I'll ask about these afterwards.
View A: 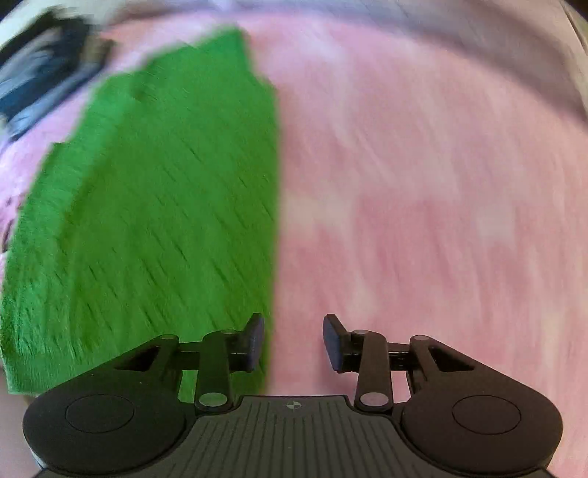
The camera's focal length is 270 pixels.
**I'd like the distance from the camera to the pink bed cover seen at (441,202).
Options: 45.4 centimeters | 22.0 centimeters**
22.0 centimeters

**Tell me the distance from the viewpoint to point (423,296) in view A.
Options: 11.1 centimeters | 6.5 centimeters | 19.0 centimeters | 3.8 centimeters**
19.0 centimeters

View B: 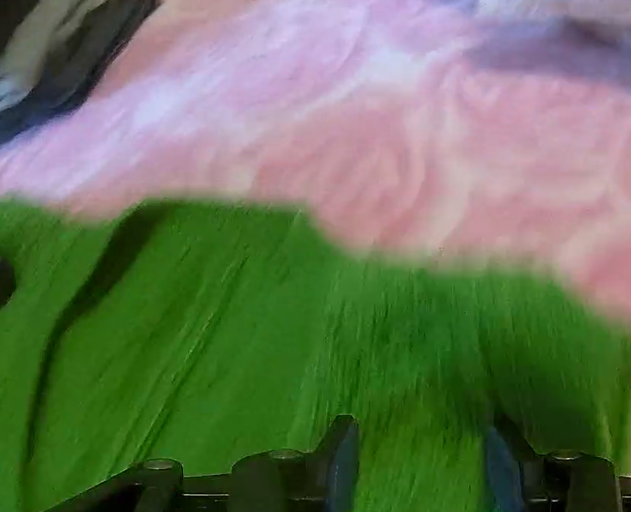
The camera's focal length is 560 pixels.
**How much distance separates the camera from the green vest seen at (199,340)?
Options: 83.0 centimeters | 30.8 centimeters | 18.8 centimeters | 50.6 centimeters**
18.8 centimeters

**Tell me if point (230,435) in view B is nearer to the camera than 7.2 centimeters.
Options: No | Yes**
No

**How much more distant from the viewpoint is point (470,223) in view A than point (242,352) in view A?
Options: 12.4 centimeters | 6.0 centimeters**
12.4 centimeters

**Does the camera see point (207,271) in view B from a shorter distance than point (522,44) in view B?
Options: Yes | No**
Yes

